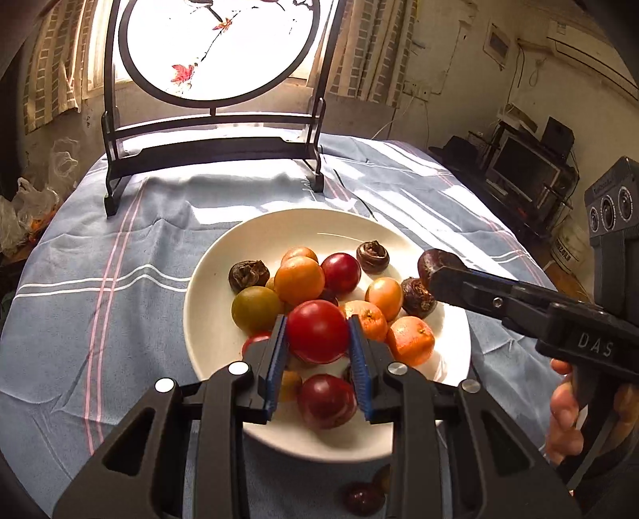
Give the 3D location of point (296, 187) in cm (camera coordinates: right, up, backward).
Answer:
(-3.4, 12.4, -39.5)

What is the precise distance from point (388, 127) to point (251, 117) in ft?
3.275

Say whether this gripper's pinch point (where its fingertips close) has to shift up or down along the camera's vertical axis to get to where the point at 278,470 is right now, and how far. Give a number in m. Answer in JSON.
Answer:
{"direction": "down", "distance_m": 0.108}

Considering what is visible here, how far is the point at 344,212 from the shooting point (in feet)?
0.960

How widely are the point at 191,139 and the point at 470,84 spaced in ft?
5.155

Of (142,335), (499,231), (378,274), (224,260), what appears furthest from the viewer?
(499,231)

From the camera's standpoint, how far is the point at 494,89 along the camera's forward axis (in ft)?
3.237

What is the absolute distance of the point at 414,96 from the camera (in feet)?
3.336

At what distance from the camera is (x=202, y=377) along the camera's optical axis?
0.438 feet

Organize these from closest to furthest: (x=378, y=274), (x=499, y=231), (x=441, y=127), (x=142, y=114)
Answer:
(x=378, y=274)
(x=499, y=231)
(x=142, y=114)
(x=441, y=127)

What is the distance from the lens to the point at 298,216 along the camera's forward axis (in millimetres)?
277

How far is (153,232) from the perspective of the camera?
23.6 centimetres

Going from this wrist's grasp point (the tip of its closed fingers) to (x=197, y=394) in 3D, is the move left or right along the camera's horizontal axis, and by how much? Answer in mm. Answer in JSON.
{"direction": "left", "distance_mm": 41}

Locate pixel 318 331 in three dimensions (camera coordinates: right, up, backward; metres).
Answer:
(0.001, -0.031, -0.107)

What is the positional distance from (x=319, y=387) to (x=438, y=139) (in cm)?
153.2

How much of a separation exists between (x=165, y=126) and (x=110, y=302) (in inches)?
10.57

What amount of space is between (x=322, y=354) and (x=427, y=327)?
0.407 feet

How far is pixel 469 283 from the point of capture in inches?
4.21

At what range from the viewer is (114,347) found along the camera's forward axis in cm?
15.0

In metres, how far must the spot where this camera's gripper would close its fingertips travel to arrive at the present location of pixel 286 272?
0.061

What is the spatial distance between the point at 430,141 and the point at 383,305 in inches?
54.97

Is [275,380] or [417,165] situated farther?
[417,165]

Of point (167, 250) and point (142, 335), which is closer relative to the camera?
point (142, 335)

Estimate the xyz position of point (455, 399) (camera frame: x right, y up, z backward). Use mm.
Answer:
(45, -45, -62)

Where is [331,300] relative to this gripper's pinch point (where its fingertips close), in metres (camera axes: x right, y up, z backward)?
(0.012, 0.004, -0.068)

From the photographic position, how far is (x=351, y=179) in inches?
17.65

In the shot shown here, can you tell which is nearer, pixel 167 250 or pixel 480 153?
pixel 167 250
